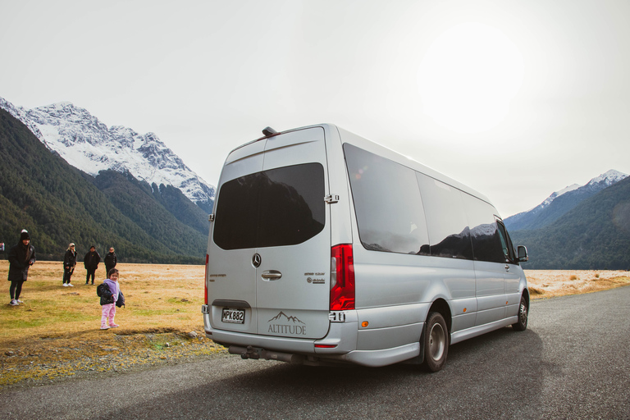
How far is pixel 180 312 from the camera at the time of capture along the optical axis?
11.2 metres

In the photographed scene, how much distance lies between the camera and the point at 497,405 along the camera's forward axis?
3777 mm

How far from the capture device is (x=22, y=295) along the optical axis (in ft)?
43.4

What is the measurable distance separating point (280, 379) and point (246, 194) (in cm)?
237

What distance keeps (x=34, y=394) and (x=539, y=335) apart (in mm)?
8420

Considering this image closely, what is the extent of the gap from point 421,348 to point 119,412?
338cm

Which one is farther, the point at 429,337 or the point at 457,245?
the point at 457,245

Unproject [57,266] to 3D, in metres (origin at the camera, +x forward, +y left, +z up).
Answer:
(34.50, 22.49, -4.91)

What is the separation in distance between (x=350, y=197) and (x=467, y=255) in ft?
10.5

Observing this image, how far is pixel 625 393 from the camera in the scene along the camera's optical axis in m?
4.10

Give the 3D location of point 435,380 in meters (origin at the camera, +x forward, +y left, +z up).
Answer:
(4.77, -1.45, -2.06)

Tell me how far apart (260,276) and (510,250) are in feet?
21.4

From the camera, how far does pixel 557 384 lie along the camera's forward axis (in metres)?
4.43

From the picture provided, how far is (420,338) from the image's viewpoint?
4.88m

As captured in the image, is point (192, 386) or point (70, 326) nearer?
point (192, 386)

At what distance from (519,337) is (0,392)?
8.31m

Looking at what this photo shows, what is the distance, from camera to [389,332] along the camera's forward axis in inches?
170

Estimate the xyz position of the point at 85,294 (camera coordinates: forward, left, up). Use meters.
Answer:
(14.41, 8.38, -3.07)

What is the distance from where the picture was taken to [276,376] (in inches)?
203

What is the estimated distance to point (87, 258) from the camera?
17688 mm

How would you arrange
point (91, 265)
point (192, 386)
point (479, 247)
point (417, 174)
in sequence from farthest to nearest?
1. point (91, 265)
2. point (479, 247)
3. point (417, 174)
4. point (192, 386)

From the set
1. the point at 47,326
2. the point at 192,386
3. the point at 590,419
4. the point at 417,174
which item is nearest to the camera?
the point at 590,419

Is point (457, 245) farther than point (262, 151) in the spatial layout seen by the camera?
Yes
